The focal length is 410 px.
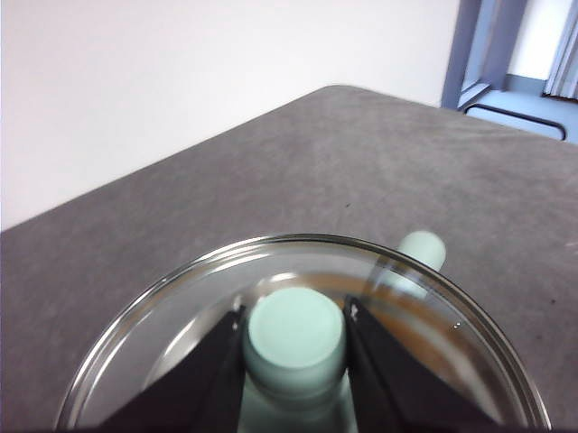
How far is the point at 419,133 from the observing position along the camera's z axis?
2.272 ft

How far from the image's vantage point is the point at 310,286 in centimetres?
18.1

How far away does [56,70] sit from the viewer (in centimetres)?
46.9

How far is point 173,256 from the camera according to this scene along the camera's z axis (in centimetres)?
45.3

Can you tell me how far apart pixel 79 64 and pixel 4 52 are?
0.079 metres

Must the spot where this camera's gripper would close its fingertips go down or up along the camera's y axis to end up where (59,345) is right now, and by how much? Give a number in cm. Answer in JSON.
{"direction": "down", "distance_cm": 8.3}

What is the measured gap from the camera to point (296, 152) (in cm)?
64.5

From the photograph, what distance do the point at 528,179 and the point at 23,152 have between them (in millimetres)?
646

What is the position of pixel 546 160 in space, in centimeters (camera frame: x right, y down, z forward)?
(37.5, -8.5, 61.6)

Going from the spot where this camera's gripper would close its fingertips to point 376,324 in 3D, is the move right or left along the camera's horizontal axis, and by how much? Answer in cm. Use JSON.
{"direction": "right", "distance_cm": 1.9}

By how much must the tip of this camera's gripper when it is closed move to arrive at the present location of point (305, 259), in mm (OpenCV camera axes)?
(4, -10, 63)

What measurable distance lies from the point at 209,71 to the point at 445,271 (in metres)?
0.450

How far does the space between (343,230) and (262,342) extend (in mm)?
388

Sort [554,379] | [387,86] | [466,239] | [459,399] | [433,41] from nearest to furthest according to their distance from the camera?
[459,399] < [554,379] < [466,239] < [387,86] < [433,41]

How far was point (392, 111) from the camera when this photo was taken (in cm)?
76.5

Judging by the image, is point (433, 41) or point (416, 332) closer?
point (416, 332)

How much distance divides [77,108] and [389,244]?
1.344 feet

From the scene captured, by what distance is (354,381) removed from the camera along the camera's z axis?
0.327 ft

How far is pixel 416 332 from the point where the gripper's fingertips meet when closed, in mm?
70

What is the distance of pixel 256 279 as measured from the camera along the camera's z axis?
0.595ft

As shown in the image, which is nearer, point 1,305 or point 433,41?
point 1,305

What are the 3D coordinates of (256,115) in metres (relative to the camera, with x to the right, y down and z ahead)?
(-0.071, -0.187, 0.749)

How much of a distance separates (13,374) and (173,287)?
0.267 m

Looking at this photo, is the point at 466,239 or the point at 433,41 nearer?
the point at 466,239

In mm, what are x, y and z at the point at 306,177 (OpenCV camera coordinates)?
(16, -57, 583)

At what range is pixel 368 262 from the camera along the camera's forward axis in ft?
0.607

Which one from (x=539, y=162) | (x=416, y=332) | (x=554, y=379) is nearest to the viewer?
(x=416, y=332)
